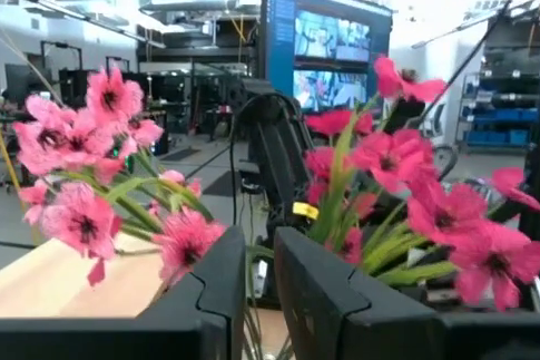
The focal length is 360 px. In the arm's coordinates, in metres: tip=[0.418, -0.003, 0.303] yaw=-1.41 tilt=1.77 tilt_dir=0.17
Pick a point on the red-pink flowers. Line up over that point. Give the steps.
Red-pink flowers: at (88, 169)
Spot straight below the gripper: below the image
Error right in the image ≈ -0.086 m
Error up in the image ≈ 0.094 m
Image right, in the arm's axes = (cos(yaw), sin(yaw)) = (cos(-1.41), sin(-1.41)) = (0.160, -0.987)
Image up, in the arm's axes = (-sin(yaw), cos(yaw)) = (0.987, 0.160)
Move = error right · image right + error up · image up = -0.086 · (0.160, -0.987) + 0.094 · (0.987, 0.160) = (0.079, 0.100) m
Target = tip + move = (0.418, -0.003) + (0.079, 0.100) = (0.497, 0.097) m
Length of the move = √(0.079² + 0.100²) = 0.127 m
Lined up already (within 0.02 m)? 0.127 ≥ 0.02, so no
